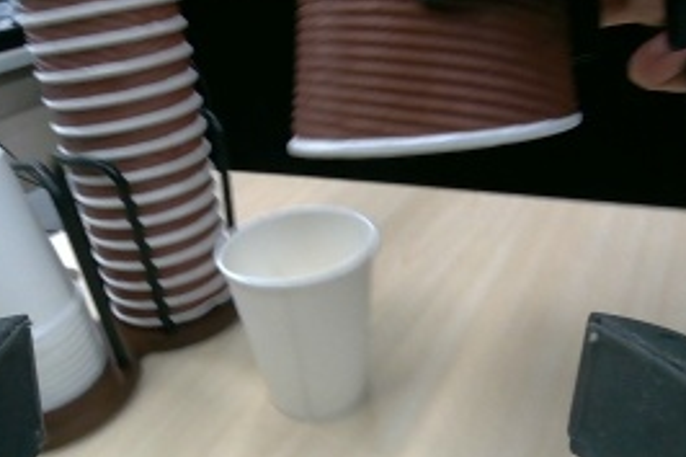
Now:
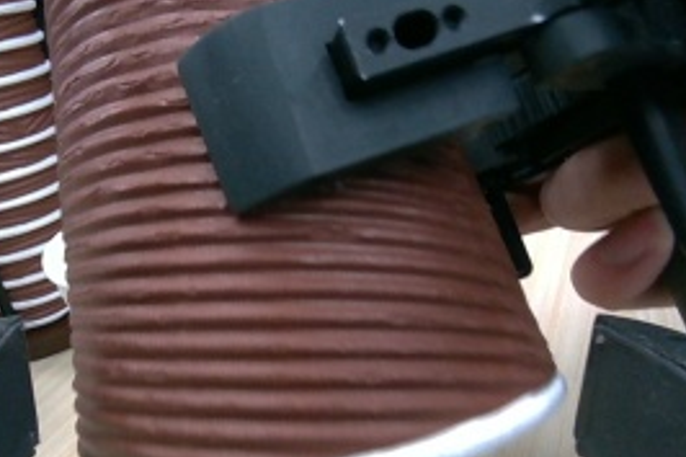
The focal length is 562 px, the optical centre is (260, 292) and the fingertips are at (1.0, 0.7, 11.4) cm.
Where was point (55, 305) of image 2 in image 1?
[200, 300]
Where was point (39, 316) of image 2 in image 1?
[185, 309]
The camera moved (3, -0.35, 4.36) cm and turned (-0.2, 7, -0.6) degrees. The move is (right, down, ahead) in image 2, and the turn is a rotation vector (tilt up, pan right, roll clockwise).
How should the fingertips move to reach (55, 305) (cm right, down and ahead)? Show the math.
In image 1: (200, 300)
Lens distortion: small
With the camera's turn undone = (200, 300) rotated by (0.2, -7, 0.6) degrees = (129, 297)
Disparity in x = 129 - 55 = 74 px
Pixels from centre = 129 - 260 = -131 px
Depth = (focal length · move right - pixels from centre · move ahead) / disparity = (562 · 3 - (-131) · 4.36) / 74 = (1686 - (-571.16)) / 74 = 2257.16 / 74 = 30.5 cm
Right of the camera = (x - centre x) · depth / focal length = (55 - 260) · 30.5 / 562 = -11.1 cm
Down from the camera = (y - centre y) · depth / focal length = (305 - 292) · 30.5 / 562 = 0.7 cm
From the fingertips = (right, down, depth) - fingertips = (-11.1, 0.7, 30.5) - (1.0, 0.7, 11.4) = (-12.1, 0.0, 19.1) cm
Is that point where the fingertips would close? no
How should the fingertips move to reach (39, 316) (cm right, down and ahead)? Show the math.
In image 1: (185, 309)
Lens distortion: small
With the camera's turn undone = (185, 309) rotated by (0.2, -7, 0.6) degrees = (113, 306)
Disparity in x = 113 - 39 = 74 px
Pixels from centre = 113 - 260 = -147 px
Depth = (focal length · move right - pixels from centre · move ahead) / disparity = (562 · 3 - (-147) · 4.36) / 74 = (1686 - (-640.92)) / 74 = 2326.92 / 74 = 31.4 cm
Right of the camera = (x - centre x) · depth / focal length = (39 - 260) · 31.4 / 562 = -12.3 cm
Down from the camera = (y - centre y) · depth / focal length = (316 - 292) · 31.4 / 562 = 1.3 cm
From the fingertips = (right, down, depth) - fingertips = (-12.3, 1.3, 31.4) - (1.0, 0.7, 11.4) = (-13.3, 0.6, 20.0) cm
Is that point where the fingertips would close? no
